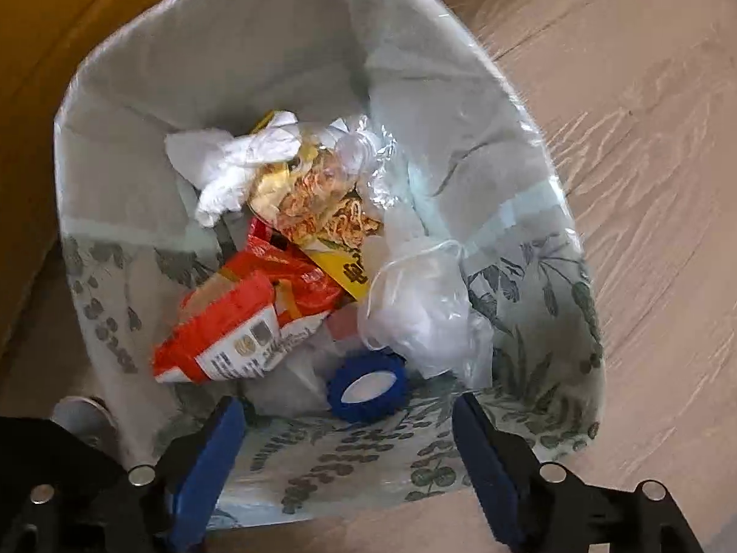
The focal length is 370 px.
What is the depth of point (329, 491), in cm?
13.2
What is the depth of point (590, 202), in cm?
26.7
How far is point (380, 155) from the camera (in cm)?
26.2
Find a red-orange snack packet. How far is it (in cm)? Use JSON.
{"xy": [268, 297], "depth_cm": 18.6}
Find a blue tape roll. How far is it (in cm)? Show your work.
Position in the image: (359, 366)
Endpoints: (328, 397), (406, 378)
Apparent size = sqrt((406 - 328)**2 + (397 - 378)**2) = 80 px
Actual size ~ 5.2 cm
Distance = focal length * actual size / apparent size = 370 * 5.2 / 80 = 24.1 cm
